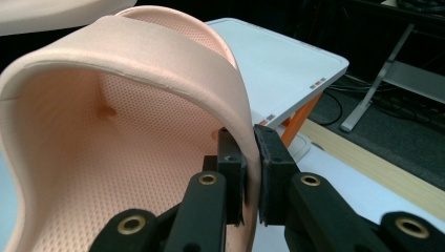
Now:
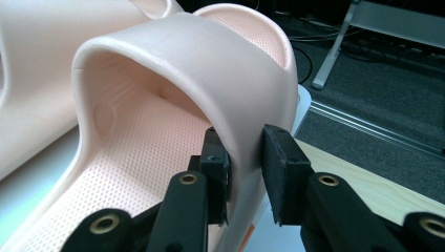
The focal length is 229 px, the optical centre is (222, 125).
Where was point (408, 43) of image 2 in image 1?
[441, 108]
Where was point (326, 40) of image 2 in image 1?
[359, 92]
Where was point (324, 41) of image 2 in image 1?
[357, 93]
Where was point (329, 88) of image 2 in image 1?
[356, 133]
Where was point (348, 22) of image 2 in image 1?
[382, 77]
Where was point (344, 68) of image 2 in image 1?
[374, 119]
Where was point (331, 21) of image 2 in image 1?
[365, 78]
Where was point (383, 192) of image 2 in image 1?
[397, 175]
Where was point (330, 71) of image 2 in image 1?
[359, 119]
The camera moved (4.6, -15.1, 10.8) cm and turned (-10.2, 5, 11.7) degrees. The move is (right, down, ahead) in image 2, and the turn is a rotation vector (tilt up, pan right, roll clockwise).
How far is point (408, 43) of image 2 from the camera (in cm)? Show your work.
In image 1: (441, 108)
Lens distortion: small
Without the rotation = (441, 108) rotated by (10.2, -5, -11.7) degrees = (403, 28)
Shift in y = 28 - 43 = -15 px
Pixels from centre = 28 - 125 = -97 px
Depth = (focal length * move down - pixels from centre * move ahead) / shift = (229 * (-15.1) - (-97) * 10.8) / (-15) = (-3457.9 - (-1047.6)) / (-15) = -2410.3 / (-15) = 160.7 cm
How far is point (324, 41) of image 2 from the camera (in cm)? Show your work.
In image 1: (357, 93)
Lens distortion: small
Without the rotation = (357, 93) rotated by (10.2, -5, -11.7) degrees = (324, 27)
Shift in y = 27 - 41 = -14 px
Pixels from centre = 27 - 125 = -98 px
Depth = (focal length * move down - pixels from centre * move ahead) / shift = (229 * (-15.1) - (-98) * 10.8) / (-14) = (-3457.9 - (-1058.4)) / (-14) = -2399.5 / (-14) = 171.4 cm
